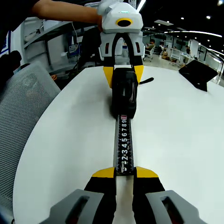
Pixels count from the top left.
How far into the scene is the blade @ <124, 144>, counting from the camera?
[A] 10.8in [B] 5.4in [C] 7.7in [D] 3.9in
B
Is the spot at pixel <168, 58> or the case @ <124, 95> the nearer one?
[A] the case @ <124, 95> [B] the spot at pixel <168, 58>
A
The case @ <124, 95> is how far from the blade @ <124, 144>?
[A] 9.2in [B] 4.6in [C] 6.5in [D] 3.3in
D
please estimate depth for the spot at pixel <145, 154>
[A] 5.4in [B] 3.0in [C] 9.9in
A
Please verify whether the lens is less than 2.1in from the spot at pixel <197, 142>.
[A] No [B] Yes
A
Which has more distance from the camera: the spot at pixel <155, 37> or the spot at pixel <101, 172>?
[A] the spot at pixel <101, 172> [B] the spot at pixel <155, 37>
B
